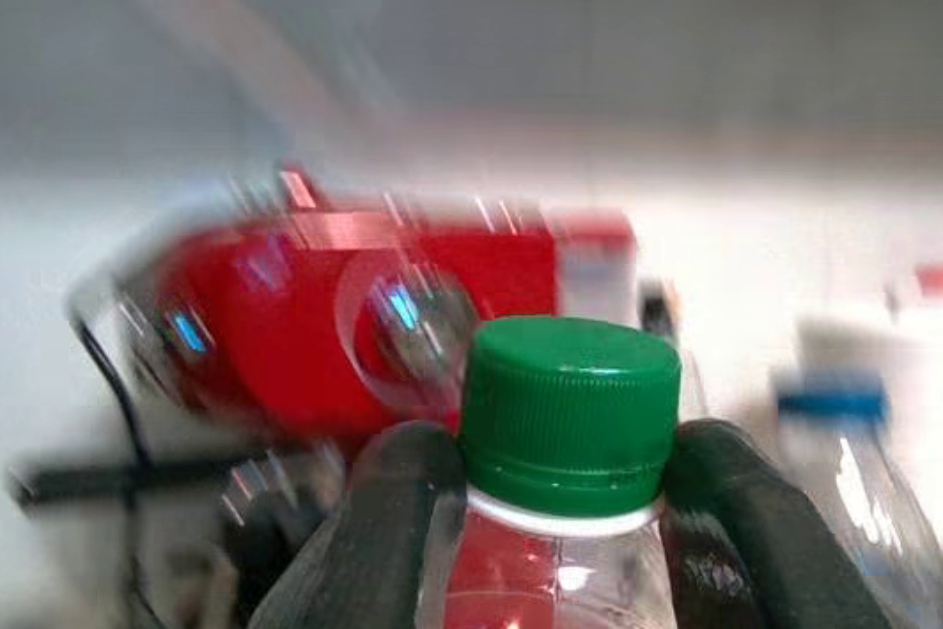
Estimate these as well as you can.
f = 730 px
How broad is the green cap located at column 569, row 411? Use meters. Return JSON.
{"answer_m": 0.026}

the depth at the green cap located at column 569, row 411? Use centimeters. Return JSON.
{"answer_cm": 8.4}

